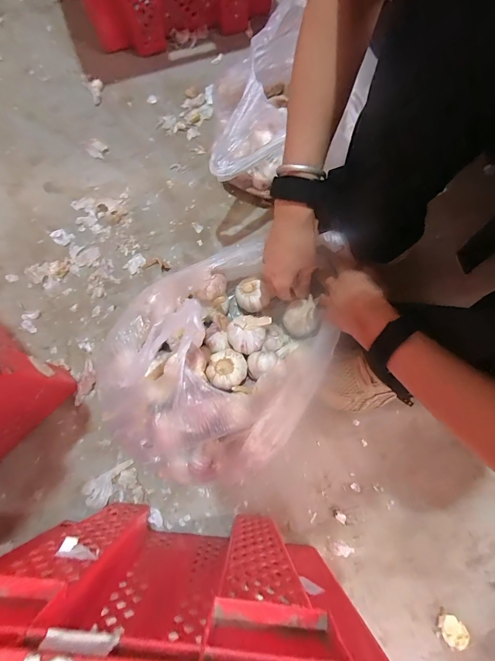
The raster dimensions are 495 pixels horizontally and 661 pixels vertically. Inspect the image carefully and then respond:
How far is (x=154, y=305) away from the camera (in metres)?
0.433

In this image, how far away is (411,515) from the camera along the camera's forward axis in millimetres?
480

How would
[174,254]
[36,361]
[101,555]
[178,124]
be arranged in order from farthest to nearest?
[178,124] → [174,254] → [36,361] → [101,555]

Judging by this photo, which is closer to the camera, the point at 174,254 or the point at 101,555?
the point at 101,555

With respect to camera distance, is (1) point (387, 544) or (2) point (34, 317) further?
(2) point (34, 317)

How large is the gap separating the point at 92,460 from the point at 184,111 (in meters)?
0.675

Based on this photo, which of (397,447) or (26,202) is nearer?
(397,447)

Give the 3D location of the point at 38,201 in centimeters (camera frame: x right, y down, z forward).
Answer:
(-39.3, -24.3, 57.4)

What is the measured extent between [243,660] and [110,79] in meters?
0.891

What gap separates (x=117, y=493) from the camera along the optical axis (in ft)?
1.501

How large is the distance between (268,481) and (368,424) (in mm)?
187

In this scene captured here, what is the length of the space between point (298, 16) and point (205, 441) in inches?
24.81

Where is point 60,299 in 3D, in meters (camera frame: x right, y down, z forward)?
(-0.326, -0.054, 0.531)

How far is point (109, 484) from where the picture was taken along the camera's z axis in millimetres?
459

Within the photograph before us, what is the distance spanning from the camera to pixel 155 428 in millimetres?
371

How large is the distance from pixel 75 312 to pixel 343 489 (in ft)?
1.751

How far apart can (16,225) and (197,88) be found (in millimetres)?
449

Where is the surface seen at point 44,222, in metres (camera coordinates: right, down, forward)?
(-0.377, -0.201, 0.565)

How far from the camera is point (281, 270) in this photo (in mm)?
387

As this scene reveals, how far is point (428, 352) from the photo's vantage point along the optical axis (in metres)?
0.277

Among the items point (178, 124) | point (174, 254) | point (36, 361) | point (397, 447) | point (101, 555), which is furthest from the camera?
point (178, 124)

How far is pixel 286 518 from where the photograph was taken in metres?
0.466

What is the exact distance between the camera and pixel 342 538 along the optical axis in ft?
1.503
